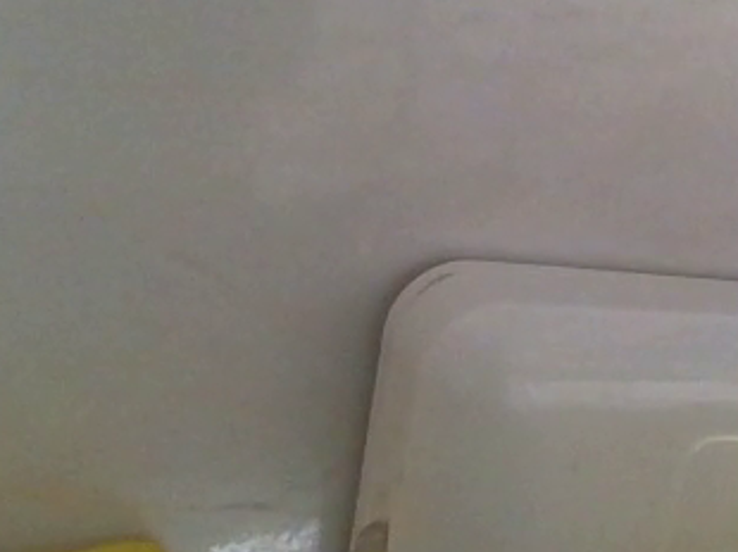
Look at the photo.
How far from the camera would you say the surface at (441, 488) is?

The depth is 8.6 centimetres.

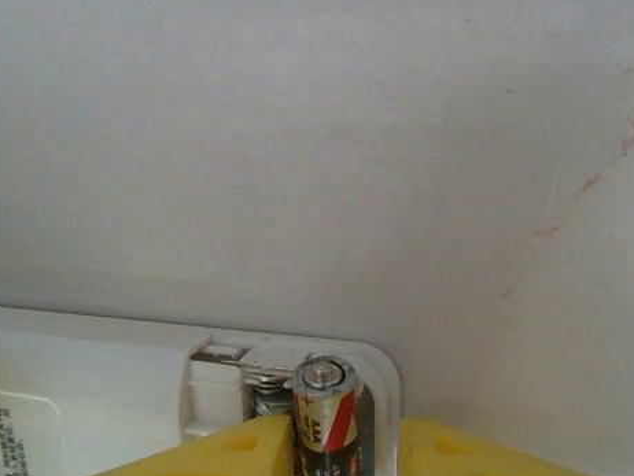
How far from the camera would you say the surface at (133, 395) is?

The depth is 9.8 centimetres.

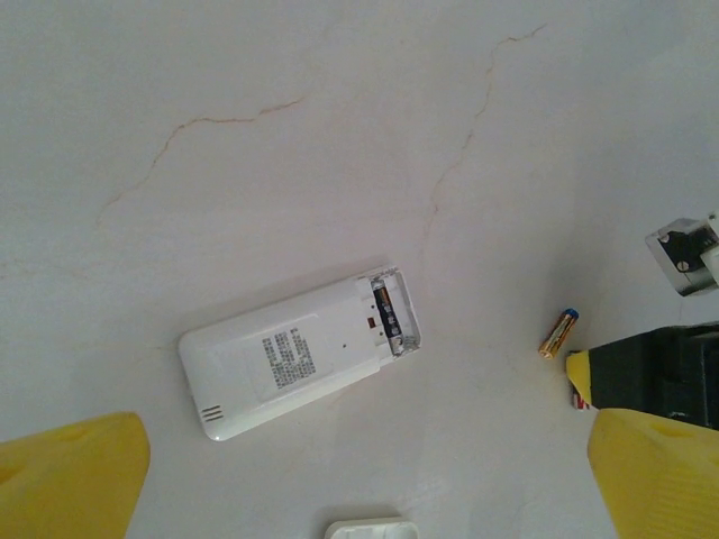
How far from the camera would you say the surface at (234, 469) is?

The depth is 21.7 centimetres.

